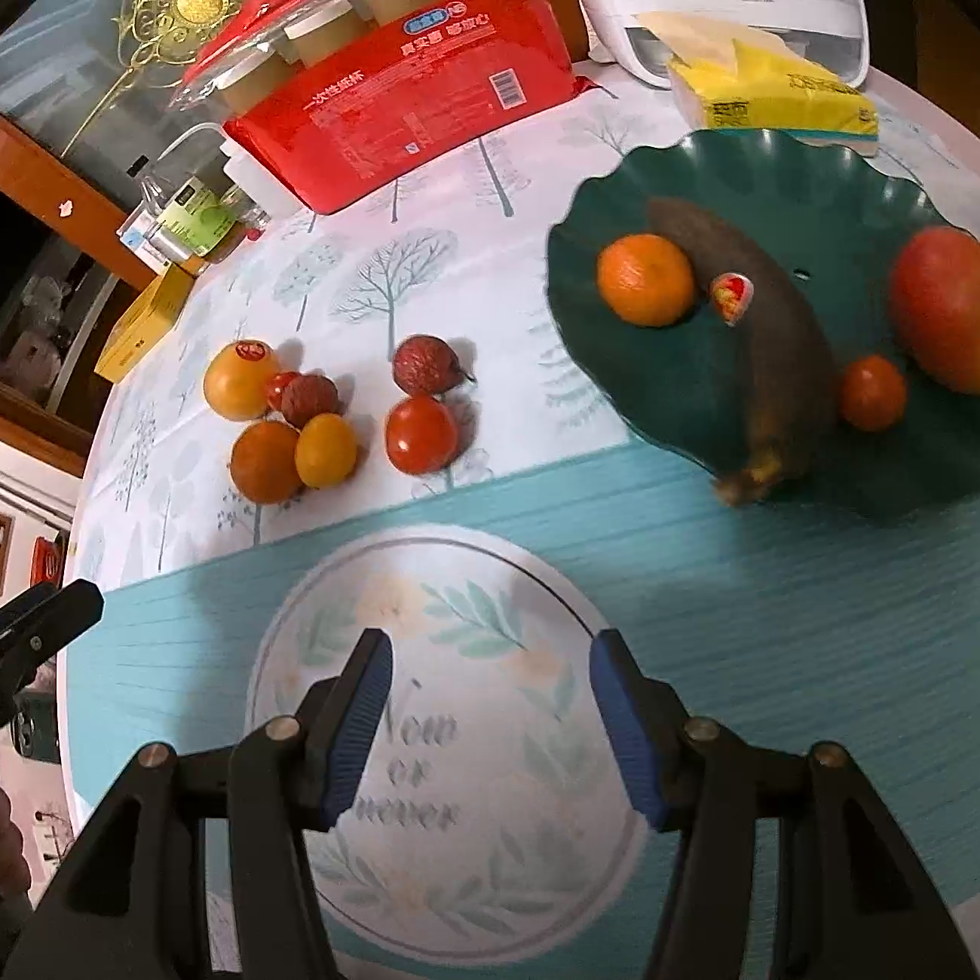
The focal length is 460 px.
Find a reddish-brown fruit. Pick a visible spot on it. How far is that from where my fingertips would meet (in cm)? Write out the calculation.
Where the fingertips would meet: at (494, 645), depth ≈ 12.9 cm
Reddish-brown fruit: at (427, 365), depth ≈ 19.8 cm
Ahead = object depth - fingertip depth = 19.8 - 12.9 = 6.9 cm
Right of the fingertips ≈ -2.9 cm
Down from the fingertips ≈ -10.5 cm
Straight-line distance = √(ahead² + right² + down²) = √(6.9² + (-2.9)² + (-10.5)²) = 12.9 cm
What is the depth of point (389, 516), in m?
0.21
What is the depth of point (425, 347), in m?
0.20
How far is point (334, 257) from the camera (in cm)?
31.6
